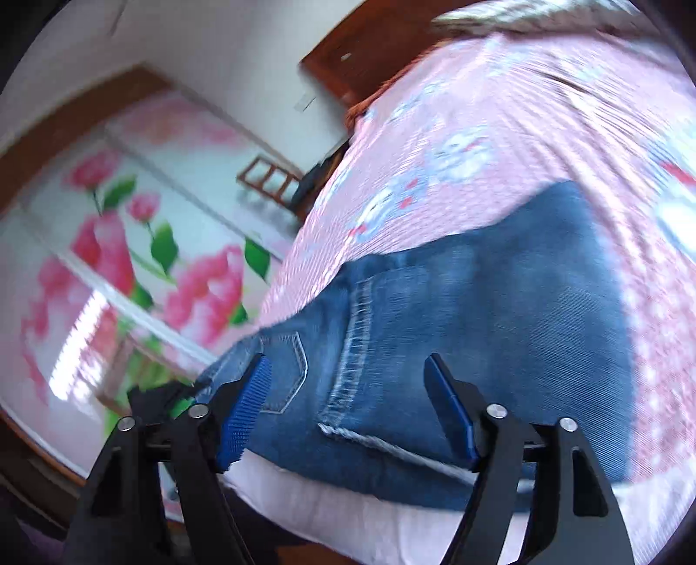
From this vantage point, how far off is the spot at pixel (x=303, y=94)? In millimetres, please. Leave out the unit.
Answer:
1659
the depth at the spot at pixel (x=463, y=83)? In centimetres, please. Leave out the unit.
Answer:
50.7
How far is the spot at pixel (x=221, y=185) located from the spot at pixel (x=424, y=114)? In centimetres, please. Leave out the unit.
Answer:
155.5
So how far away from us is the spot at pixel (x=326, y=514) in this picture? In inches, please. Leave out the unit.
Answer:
6.7
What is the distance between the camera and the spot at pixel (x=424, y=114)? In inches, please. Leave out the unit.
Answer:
22.4
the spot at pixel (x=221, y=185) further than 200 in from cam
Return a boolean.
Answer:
false
